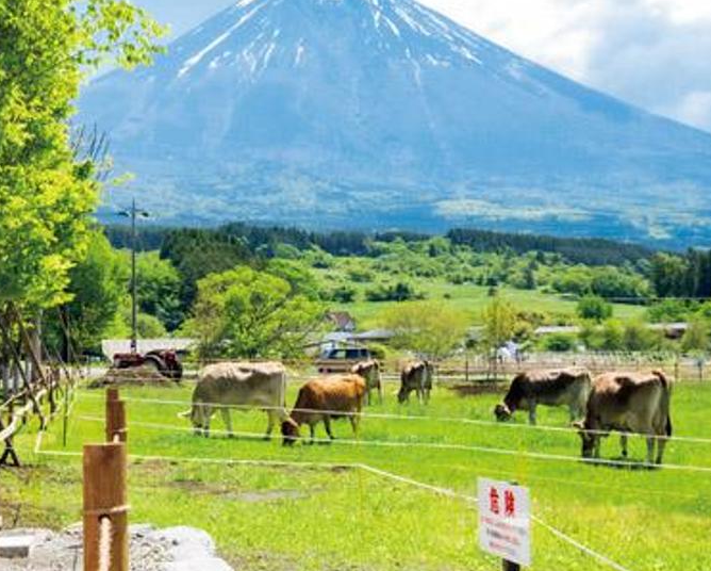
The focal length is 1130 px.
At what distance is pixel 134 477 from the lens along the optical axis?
15.8 m

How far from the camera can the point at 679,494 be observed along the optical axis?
13.1m

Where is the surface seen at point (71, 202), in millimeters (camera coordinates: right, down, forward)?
(-4625, -1347, 18690)

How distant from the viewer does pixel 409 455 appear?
1746cm

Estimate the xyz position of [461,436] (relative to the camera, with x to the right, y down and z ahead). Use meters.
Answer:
(1.85, 2.63, 19.79)

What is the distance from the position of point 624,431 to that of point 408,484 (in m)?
4.31

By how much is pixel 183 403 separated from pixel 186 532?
59.0ft

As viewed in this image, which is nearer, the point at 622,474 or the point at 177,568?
the point at 177,568

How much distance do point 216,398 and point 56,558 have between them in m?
14.5

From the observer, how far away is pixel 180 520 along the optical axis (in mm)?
11999

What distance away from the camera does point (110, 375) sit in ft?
132

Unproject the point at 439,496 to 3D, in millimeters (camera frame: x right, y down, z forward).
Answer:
(973, 2457, 13171)

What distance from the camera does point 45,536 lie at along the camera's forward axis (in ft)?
31.9

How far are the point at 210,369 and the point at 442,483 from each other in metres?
10.1

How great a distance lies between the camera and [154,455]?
1804cm

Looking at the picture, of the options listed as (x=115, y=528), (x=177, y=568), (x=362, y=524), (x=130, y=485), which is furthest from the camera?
(x=130, y=485)

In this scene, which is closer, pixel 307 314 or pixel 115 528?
pixel 115 528

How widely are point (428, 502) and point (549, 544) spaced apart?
257 centimetres

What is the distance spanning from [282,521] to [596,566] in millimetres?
3651

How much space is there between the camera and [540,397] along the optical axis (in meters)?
24.0

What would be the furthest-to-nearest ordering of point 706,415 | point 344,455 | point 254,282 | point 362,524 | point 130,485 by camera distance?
point 254,282
point 706,415
point 344,455
point 130,485
point 362,524

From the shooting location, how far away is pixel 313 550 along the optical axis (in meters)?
10.4

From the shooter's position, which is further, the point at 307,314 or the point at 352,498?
the point at 307,314
